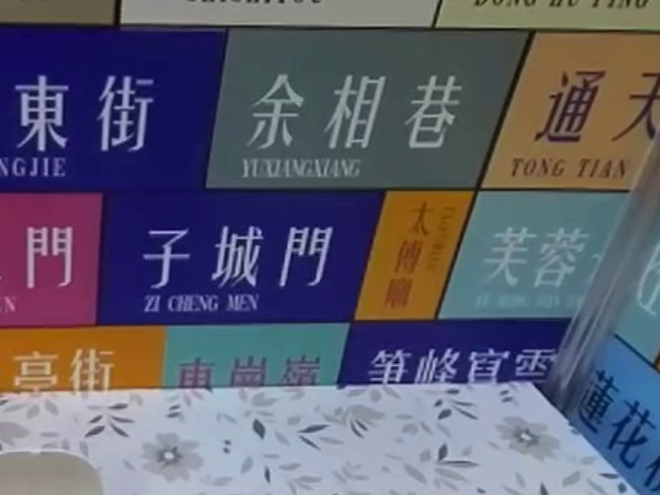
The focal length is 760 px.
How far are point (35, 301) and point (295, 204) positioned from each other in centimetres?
30.7

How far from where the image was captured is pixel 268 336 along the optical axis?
947 mm

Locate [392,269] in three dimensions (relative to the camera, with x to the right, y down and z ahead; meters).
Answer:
(0.068, 0.027, 0.957)

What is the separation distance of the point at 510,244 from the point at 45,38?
58.2 centimetres

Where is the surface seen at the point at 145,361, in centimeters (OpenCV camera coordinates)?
(-21.2, 13.4, 89.4)

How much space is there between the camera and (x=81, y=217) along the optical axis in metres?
0.785

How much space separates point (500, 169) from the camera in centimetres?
94.4

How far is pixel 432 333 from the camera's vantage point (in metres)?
1.025

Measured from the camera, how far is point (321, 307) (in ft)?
3.111

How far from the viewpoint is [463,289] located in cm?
100.5

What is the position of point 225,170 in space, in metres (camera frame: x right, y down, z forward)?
(-0.107, -0.081, 0.820)

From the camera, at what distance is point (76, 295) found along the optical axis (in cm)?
82.3

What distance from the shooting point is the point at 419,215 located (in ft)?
3.072

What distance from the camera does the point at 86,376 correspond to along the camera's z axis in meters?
0.868
